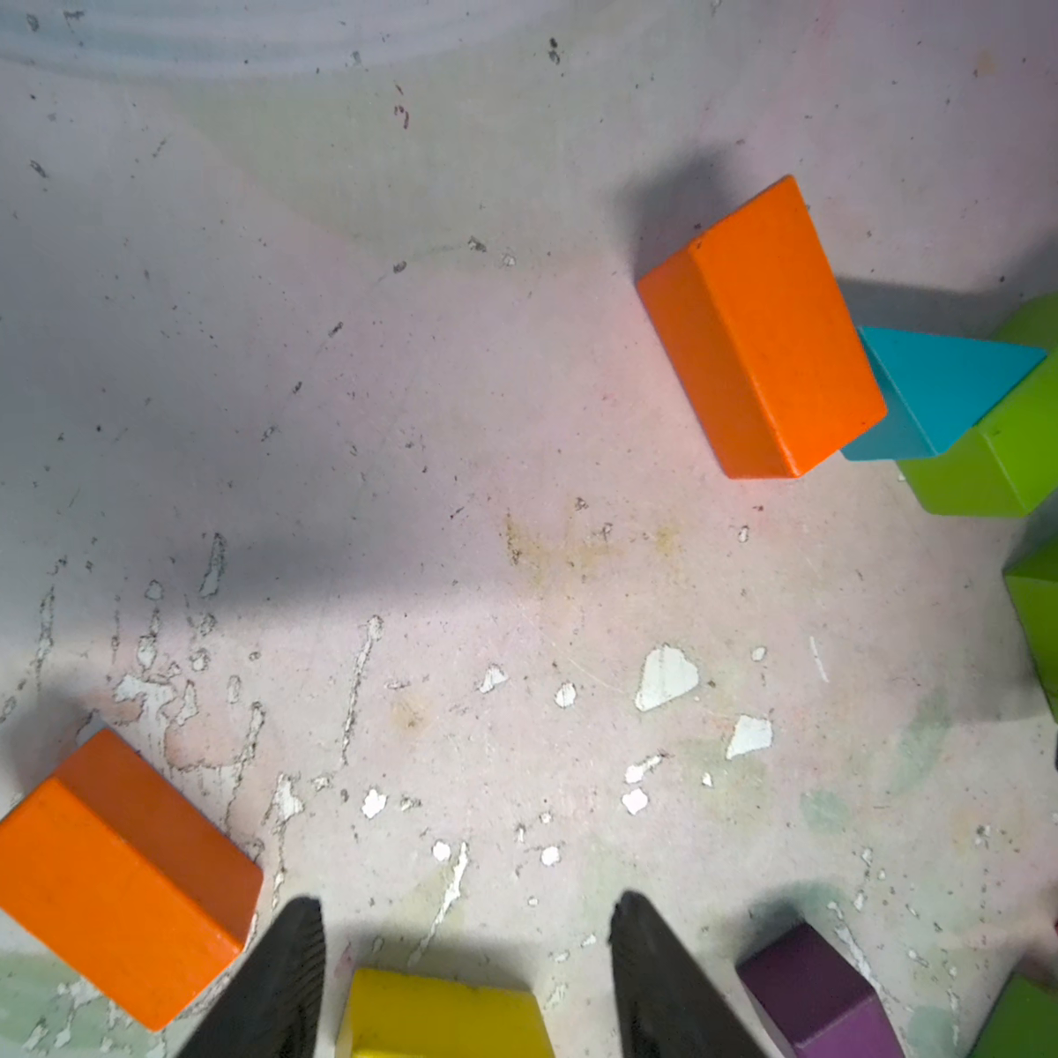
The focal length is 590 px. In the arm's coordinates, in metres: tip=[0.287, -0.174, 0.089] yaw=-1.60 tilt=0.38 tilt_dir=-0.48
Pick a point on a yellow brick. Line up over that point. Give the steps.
Yellow brick: at (409, 1016)
Where the gripper would land: (422, 709)
Offset right in the image ~ -0.006 m
Offset up in the image ~ -0.078 m
Image right, in the arm's axes = (cos(yaw), sin(yaw)) = (cos(-1.60), sin(-1.60)) = (-0.029, -1.000)
Image up, in the arm's axes = (-sin(yaw), cos(yaw)) = (1.000, -0.029)
Move = offset right * image right + offset up * image up = -0.006 * (-0.029, -1.000) + (-0.078) * (1.000, -0.029) = (-0.078, 0.008) m
Target = tip + move = (0.287, -0.174) + (-0.078, 0.008) = (0.209, -0.166) m
Length of the move = sqrt((-0.078)**2 + 0.008**2) = 0.078 m
Lined up before the move (within 0.02 m)? 0.078 >= 0.02, so no
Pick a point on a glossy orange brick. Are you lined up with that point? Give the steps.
Glossy orange brick: at (109, 868)
Where the gripper would land: (422, 709)
Offset right in the image ~ -0.074 m
Offset up in the image ~ -0.021 m
Image right, in the arm's axes = (cos(yaw), sin(yaw)) = (cos(-1.60), sin(-1.60)) = (-0.029, -1.000)
Image up, in the arm's axes = (-sin(yaw), cos(yaw)) = (1.000, -0.029)
Move = offset right * image right + offset up * image up = -0.074 * (-0.029, -1.000) + (-0.021) * (1.000, -0.029) = (-0.019, 0.075) m
Target = tip + move = (0.287, -0.174) + (-0.019, 0.075) = (0.268, -0.099) m
Length of the move = sqrt((-0.019)**2 + 0.075**2) = 0.077 m
Lined up (within 0.02 m)? 0.077 >= 0.02, so no
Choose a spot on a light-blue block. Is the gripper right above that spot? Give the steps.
Light-blue block: at (944, 380)
Where the gripper would land: (422, 709)
Offset right in the image ~ 0.129 m
Offset up in the image ~ 0.085 m
Image right, in the arm's axes = (cos(yaw), sin(yaw)) = (cos(-1.60), sin(-1.60)) = (-0.029, -1.000)
Image up, in the arm's axes = (-sin(yaw), cos(yaw)) = (1.000, -0.029)
Move = offset right * image right + offset up * image up = 0.129 * (-0.029, -1.000) + 0.085 * (1.000, -0.029) = (0.081, -0.131) m
Target = tip + move = (0.287, -0.174) + (0.081, -0.131) = (0.368, -0.305) m
Length of the move = sqrt(0.081**2 + (-0.131)**2) = 0.154 m
Lined up (within 0.02 m)? 0.154 >= 0.02, so no
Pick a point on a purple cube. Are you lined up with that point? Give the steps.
Purple cube: at (827, 1019)
Where the gripper would land: (422, 709)
Offset right in the image ~ 0.115 m
Offset up in the image ~ -0.085 m
Image right, in the arm's axes = (cos(yaw), sin(yaw)) = (cos(-1.60), sin(-1.60)) = (-0.029, -1.000)
Image up, in the arm's axes = (-sin(yaw), cos(yaw)) = (1.000, -0.029)
Move = offset right * image right + offset up * image up = 0.115 * (-0.029, -1.000) + (-0.085) * (1.000, -0.029) = (-0.088, -0.113) m
Target = tip + move = (0.287, -0.174) + (-0.088, -0.113) = (0.199, -0.287) m
Length of the move = sqrt((-0.088)**2 + (-0.113)**2) = 0.143 m
Lined up (within 0.02 m)? 0.143 >= 0.02, so no
